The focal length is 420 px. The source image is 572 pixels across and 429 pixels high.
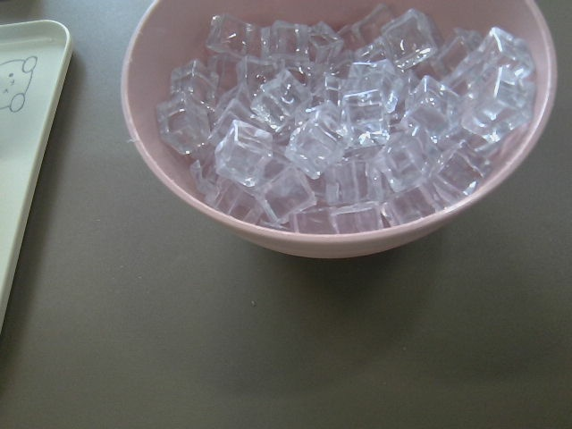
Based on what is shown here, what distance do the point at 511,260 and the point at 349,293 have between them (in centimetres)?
9.8

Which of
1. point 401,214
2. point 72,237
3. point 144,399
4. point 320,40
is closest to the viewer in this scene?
point 401,214

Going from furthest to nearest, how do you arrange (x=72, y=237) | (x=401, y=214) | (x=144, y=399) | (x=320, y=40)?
1. (x=72, y=237)
2. (x=320, y=40)
3. (x=144, y=399)
4. (x=401, y=214)

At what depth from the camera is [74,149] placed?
0.31 m

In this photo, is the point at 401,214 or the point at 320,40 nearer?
the point at 401,214

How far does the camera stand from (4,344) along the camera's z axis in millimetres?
254

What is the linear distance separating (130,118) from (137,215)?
10.7 centimetres

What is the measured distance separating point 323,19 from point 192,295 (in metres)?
0.19

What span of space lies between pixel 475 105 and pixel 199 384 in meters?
0.20

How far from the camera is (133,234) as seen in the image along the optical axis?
0.28m

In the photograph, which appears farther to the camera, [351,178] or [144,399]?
[144,399]

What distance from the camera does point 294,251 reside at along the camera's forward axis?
188mm

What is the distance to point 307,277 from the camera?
0.827 ft

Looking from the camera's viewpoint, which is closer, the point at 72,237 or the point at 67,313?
the point at 67,313

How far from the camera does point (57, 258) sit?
27.6 cm

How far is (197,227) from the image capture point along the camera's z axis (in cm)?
27.5

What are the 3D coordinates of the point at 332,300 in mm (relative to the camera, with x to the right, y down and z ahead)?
(27, 49, 245)

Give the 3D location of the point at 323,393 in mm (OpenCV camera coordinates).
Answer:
(20, 95, 224)

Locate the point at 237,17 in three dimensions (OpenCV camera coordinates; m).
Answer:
(-0.030, -0.123, 0.257)

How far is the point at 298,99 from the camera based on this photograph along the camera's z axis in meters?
0.23

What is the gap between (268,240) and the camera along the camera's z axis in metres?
0.17

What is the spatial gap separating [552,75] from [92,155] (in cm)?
29.0

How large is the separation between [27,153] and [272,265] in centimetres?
21.0
